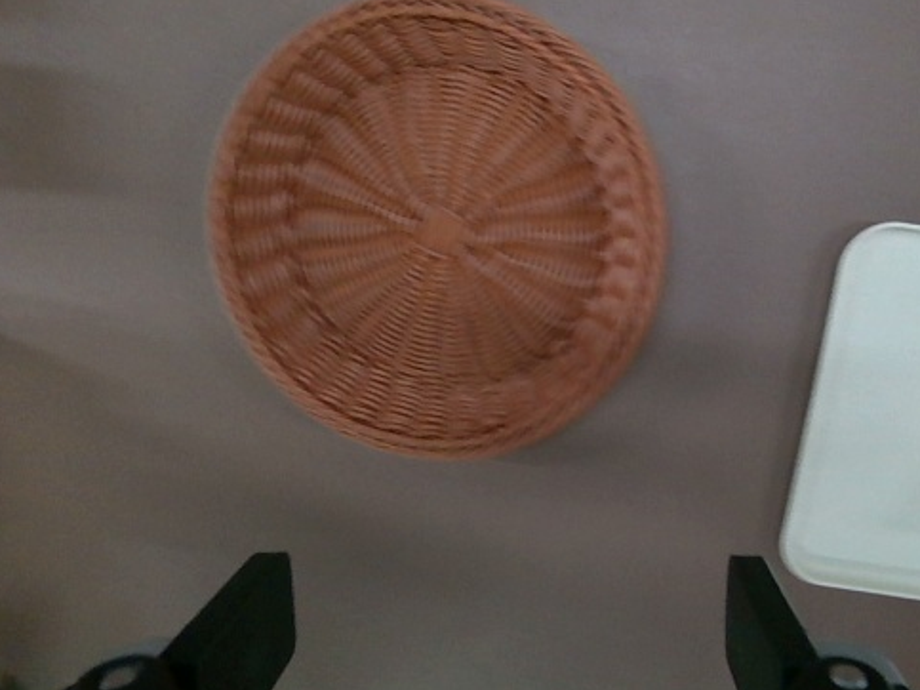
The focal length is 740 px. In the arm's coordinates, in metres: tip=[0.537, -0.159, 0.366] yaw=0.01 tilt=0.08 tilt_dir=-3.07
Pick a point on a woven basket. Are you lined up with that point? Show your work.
Woven basket: at (437, 201)
Spot straight below the gripper: (592, 318)
Gap right in the image ≈ -0.104 m
Gap up in the image ≈ 0.078 m
Image right, in the arm's axes = (cos(yaw), sin(yaw)) = (cos(0.01), sin(0.01)) = (1.000, 0.010)
Image up, in the arm's axes = (-sin(yaw), cos(yaw)) = (-0.010, 1.000)
Move = gap right · image right + gap up · image up = -0.104 · (1.000, 0.010) + 0.078 · (-0.010, 1.000) = (-0.105, 0.077) m
Target = tip + move = (0.537, -0.159) + (-0.105, 0.077) = (0.432, -0.082) m
Length of the move = √((-0.105)² + 0.077²) = 0.130 m
Lined up (within 0.02 m)? 0.130 ≥ 0.02, so no
